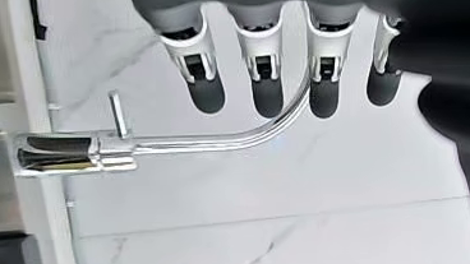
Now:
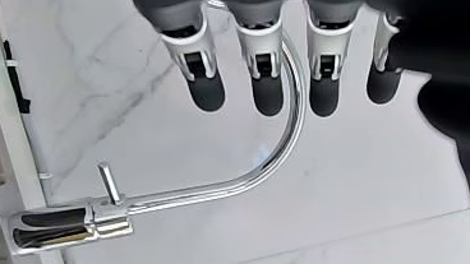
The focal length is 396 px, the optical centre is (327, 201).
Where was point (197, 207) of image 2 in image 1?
[200, 157]
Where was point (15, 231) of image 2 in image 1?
[20, 151]
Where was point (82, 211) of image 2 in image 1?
[88, 140]
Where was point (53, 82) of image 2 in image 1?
[71, 11]
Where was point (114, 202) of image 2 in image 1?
[120, 135]
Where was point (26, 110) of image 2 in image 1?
[42, 36]
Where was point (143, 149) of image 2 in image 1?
[154, 93]
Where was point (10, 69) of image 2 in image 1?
out of view
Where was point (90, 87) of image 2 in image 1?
[107, 22]
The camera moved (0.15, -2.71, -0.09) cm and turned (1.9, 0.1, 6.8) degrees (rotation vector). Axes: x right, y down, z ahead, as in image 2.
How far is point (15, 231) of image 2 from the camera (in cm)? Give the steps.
In image 1: (20, 151)
Lens distortion: small
Corrected for the turn = (20, 151) rotated by (-1.9, -0.1, -6.8) degrees = (17, 201)
Disparity in y = 201 - 231 = -30 px
Pixels from centre = 201 - 201 = 0 px
Depth = (focal length · move down - pixels from centre · move ahead) / disparity = (396 · (-2.71) - 0 · (-0.09)) / (-30) = (-1073.16 - 0) / (-30) = -1073.16 / (-30) = 35.8 cm
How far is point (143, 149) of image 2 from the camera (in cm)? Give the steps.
In image 1: (154, 93)
Lens distortion: small
Corrected for the turn = (154, 93) rotated by (-1.9, -0.1, -6.8) degrees = (144, 128)
Disparity in y = 128 - 149 = -21 px
Pixels from centre = 128 - 201 = -73 px
Depth = (focal length · move down - pixels from centre · move ahead) / disparity = (396 · (-2.71) - (-73) · (-0.09)) / (-21) = (-1073.16 - 6.57) / (-21) = -1079.73 / (-21) = 51.4 cm
